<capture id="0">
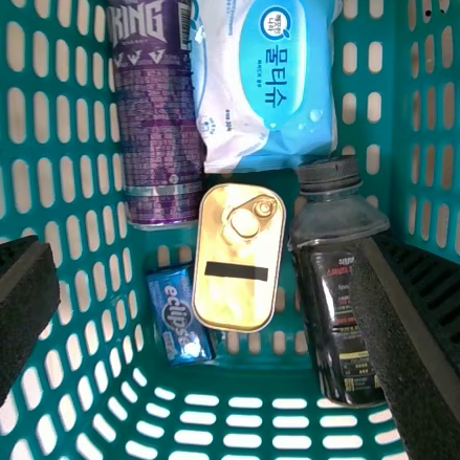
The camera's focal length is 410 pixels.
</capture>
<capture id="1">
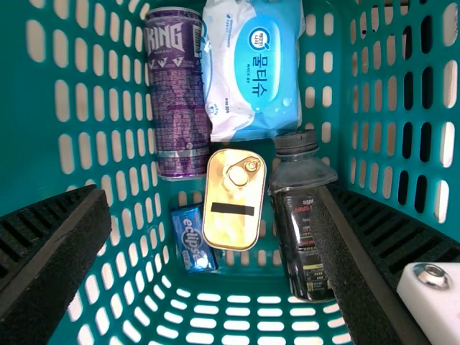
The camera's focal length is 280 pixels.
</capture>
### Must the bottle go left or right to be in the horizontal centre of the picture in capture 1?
left

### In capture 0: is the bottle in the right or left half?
right

